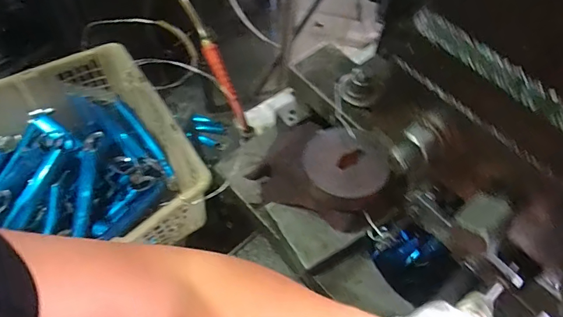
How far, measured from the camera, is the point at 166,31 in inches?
28.89

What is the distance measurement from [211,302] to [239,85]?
1337 mm

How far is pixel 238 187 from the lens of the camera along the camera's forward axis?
22.80 inches

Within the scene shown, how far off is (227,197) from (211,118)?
13.02 inches

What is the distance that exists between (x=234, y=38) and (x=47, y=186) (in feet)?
4.48

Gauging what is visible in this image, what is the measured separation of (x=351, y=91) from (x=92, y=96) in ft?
1.62

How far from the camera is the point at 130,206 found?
64.5 centimetres

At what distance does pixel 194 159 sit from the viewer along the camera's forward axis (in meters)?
0.54

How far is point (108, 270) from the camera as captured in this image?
26.6 centimetres

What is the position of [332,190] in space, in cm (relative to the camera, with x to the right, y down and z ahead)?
(5.9, 3.7, 44.6)

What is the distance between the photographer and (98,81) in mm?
711

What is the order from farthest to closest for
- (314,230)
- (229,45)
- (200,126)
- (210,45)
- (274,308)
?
(229,45) > (200,126) > (210,45) > (314,230) > (274,308)

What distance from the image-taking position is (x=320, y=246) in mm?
494

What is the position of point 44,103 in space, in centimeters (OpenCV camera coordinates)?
(-40.9, -9.5, 66.7)

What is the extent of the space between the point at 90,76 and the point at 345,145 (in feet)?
1.63

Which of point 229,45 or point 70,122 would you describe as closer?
point 70,122

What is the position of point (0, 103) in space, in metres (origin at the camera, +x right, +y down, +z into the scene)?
(-0.459, -0.090, 0.632)

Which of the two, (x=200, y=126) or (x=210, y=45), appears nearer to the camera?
(x=210, y=45)

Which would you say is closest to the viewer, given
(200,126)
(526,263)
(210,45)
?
(526,263)

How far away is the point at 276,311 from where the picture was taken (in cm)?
32.4

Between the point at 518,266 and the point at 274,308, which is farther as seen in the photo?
the point at 518,266

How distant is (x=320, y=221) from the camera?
517 mm

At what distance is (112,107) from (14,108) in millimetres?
152
